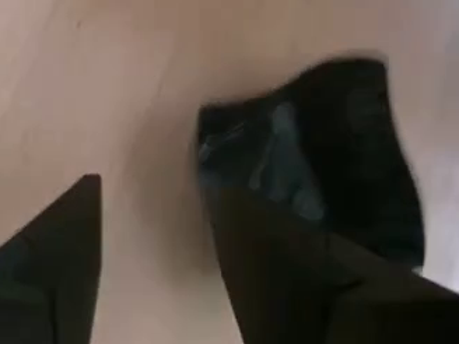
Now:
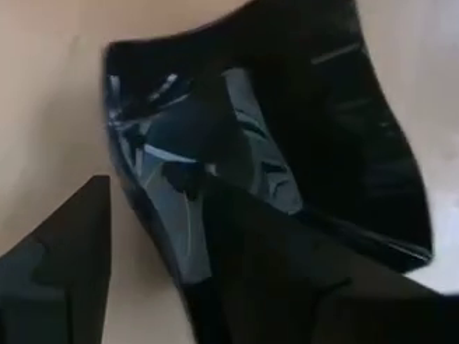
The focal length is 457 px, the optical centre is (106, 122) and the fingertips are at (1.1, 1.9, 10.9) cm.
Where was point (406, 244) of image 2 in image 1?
[400, 246]
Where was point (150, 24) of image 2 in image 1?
[223, 78]
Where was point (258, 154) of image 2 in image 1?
[299, 186]
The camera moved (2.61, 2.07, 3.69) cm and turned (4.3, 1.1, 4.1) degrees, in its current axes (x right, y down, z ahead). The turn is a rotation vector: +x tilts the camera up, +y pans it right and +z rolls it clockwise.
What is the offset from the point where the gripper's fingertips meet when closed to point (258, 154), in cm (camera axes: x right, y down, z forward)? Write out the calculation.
Match in image 1: (299, 186)
Lens distortion: small
With the camera's turn undone = (299, 186) rotated by (-4.3, -1.1, -4.1) degrees = (296, 207)
Disparity in y = 207 - 154 = 53 px
Pixels from centre = 207 - 122 = 85 px
Depth = (focal length × move down - pixels from centre × move ahead) / disparity = (457 × 2.07 - 85 × 3.69) / 53 = (945.99 - 313.65) / 53 = 632.34 / 53 = 11.9 cm
Right of the camera = (x - centre x) × depth / focal length = (258 - 106) × 11.9 / 457 = 4.0 cm
Down from the camera = (y - centre y) × depth / focal length = (154 - 122) × 11.9 / 457 = 0.8 cm
Offset = (right, down, depth) - fingertips = (4.0, 0.8, 11.9) - (1.1, 1.9, 10.9) = (2.9, -1.1, 1.0) cm
Is that point where the fingertips would close? maybe
